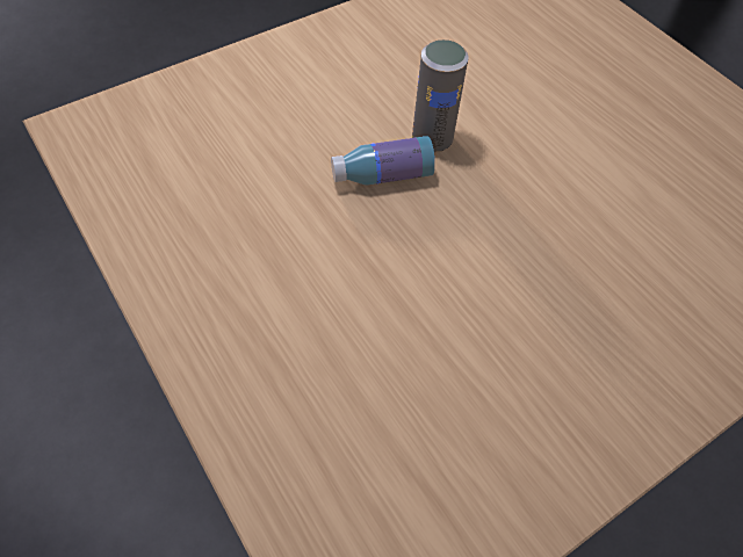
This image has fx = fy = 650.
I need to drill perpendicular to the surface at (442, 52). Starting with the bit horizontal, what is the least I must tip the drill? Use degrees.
90 deg
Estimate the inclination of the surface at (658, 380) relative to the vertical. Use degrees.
90 deg
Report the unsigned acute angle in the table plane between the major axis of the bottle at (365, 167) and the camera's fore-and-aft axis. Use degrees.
75 deg
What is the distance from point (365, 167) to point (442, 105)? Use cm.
11.6 centimeters
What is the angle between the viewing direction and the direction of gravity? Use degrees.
33 deg
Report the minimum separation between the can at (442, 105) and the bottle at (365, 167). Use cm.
0.6 centimeters
